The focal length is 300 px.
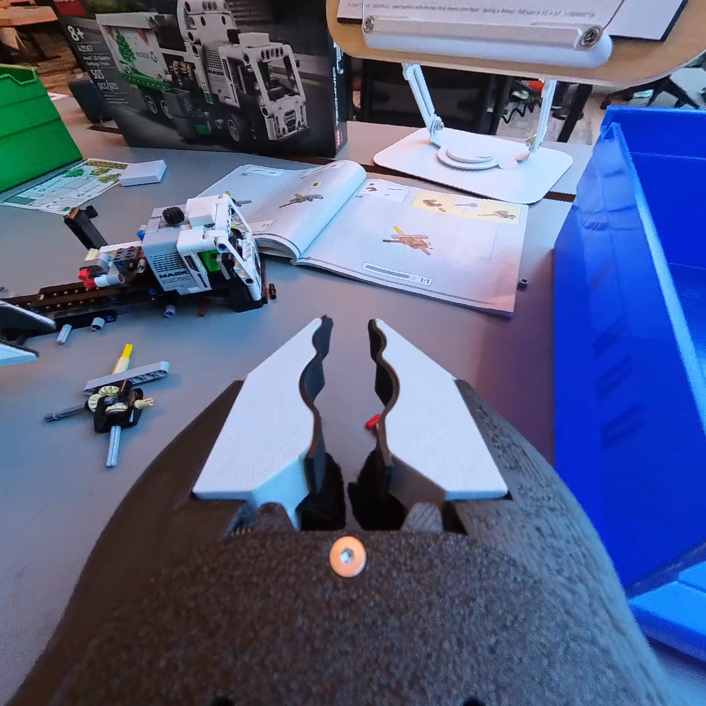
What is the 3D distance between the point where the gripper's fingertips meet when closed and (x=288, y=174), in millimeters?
336

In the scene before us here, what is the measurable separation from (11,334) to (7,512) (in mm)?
147

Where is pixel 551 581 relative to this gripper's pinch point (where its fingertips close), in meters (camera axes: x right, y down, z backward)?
(0.034, 0.054, 0.102)

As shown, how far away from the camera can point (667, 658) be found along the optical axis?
0.119 metres

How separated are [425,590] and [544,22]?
0.358m

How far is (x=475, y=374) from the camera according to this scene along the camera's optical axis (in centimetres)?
20.2

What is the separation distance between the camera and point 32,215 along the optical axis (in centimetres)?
36.1

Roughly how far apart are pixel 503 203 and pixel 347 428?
308 mm

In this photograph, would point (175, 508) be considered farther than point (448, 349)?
No

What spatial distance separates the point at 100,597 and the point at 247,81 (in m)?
0.518

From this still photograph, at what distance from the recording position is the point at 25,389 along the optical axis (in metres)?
0.208

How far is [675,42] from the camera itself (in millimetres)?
203

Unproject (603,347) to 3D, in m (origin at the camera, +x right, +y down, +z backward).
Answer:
(0.115, -0.003, -0.136)

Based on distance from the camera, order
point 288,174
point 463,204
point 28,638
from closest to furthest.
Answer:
point 28,638
point 463,204
point 288,174

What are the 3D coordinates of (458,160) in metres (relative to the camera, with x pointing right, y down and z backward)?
(0.137, -0.250, -0.384)

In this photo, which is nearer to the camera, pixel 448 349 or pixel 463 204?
pixel 448 349

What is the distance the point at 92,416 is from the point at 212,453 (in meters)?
0.185

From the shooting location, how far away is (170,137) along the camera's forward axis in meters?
0.458

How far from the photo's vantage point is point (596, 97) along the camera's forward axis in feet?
9.216

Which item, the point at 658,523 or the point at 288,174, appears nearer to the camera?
the point at 658,523

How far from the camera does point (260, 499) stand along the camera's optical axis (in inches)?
2.48

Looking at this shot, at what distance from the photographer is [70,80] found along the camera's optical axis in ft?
1.699

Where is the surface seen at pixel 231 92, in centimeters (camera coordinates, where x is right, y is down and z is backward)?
(-16.1, -34.6, -39.3)

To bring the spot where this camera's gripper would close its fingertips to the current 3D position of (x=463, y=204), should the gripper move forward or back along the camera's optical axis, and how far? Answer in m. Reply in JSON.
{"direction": "forward", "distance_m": 0.178}

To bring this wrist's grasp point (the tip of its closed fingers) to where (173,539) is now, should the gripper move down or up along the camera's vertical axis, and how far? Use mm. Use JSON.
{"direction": "down", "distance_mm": 50}

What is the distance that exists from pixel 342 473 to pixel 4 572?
17.1cm

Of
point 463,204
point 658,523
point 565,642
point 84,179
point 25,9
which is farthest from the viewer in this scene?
point 25,9
